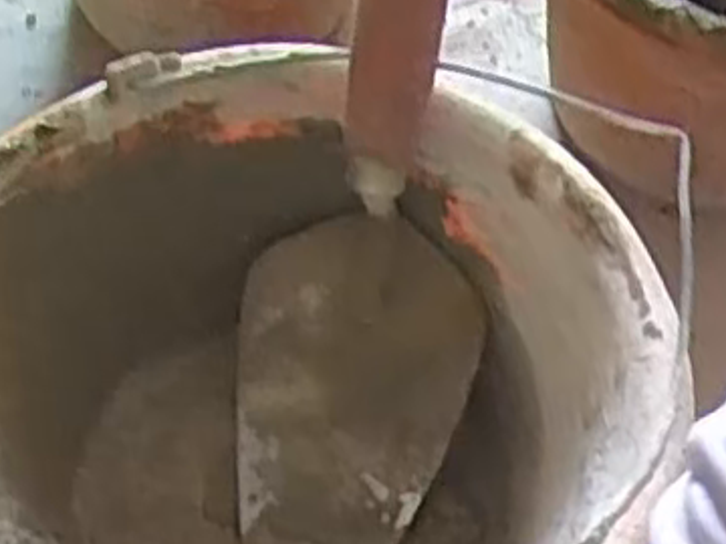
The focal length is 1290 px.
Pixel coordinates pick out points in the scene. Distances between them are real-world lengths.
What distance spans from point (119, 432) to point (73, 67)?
23.6 centimetres

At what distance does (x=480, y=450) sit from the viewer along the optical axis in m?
0.487

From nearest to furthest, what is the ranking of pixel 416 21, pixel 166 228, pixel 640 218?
pixel 416 21 < pixel 166 228 < pixel 640 218

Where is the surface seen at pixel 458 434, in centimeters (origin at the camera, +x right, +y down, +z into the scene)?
(3.6, 6.1, 49.1)

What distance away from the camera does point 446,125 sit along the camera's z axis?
18.04 inches

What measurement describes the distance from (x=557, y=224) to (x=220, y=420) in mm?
161

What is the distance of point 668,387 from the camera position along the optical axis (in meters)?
0.390

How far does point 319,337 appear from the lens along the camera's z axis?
1.629ft

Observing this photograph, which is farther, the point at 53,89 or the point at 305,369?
the point at 53,89

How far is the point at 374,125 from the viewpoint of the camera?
17.86 inches

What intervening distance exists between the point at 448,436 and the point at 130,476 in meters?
0.125

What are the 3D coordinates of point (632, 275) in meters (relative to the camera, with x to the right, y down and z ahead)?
(0.089, 0.001, 0.426)

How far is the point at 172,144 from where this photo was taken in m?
0.467

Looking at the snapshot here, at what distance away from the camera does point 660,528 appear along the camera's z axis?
1.080 ft

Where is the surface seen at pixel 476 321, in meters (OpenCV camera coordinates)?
(0.043, 0.018, 0.483)

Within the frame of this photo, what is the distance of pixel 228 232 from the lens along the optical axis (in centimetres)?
49.9

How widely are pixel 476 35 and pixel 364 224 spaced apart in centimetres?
25.1

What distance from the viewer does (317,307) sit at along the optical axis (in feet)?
1.620

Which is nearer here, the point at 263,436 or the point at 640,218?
the point at 263,436

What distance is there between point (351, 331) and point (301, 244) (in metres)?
0.039

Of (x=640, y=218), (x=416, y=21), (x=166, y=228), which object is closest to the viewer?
(x=416, y=21)

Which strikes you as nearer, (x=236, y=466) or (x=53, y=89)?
(x=236, y=466)

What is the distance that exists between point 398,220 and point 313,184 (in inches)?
1.43
